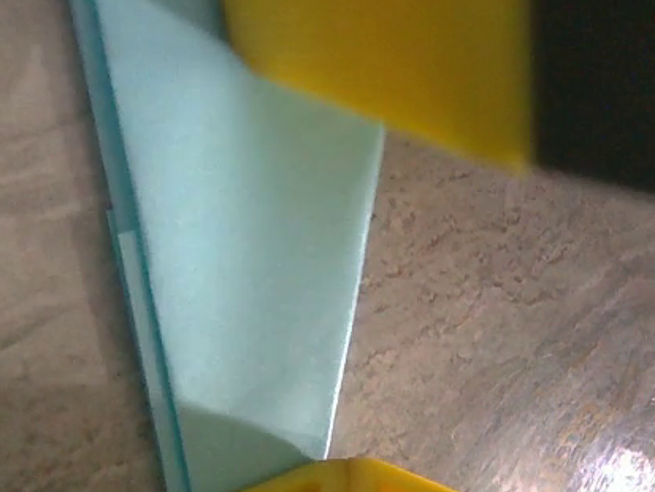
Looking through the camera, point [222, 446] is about 8 cm away.
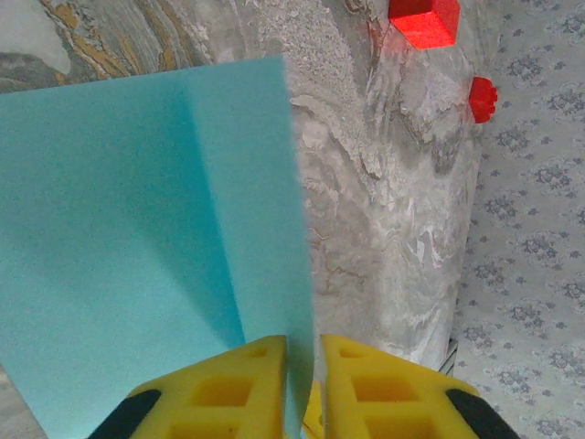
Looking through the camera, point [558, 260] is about 54 cm away.
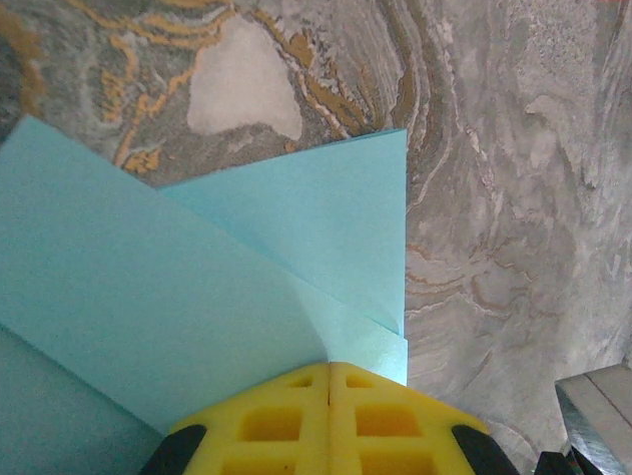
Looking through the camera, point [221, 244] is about 7 cm away.
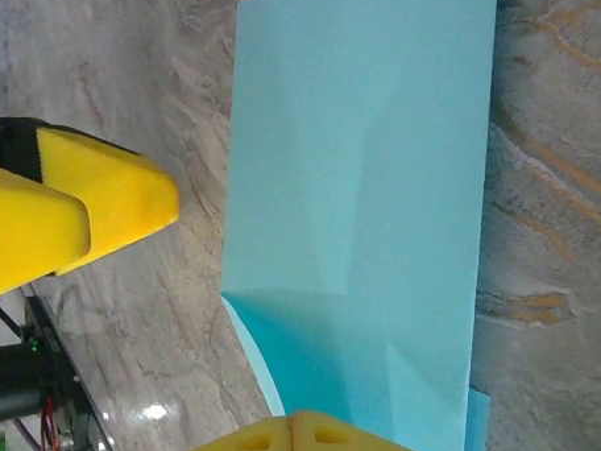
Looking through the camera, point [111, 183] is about 19 cm away.
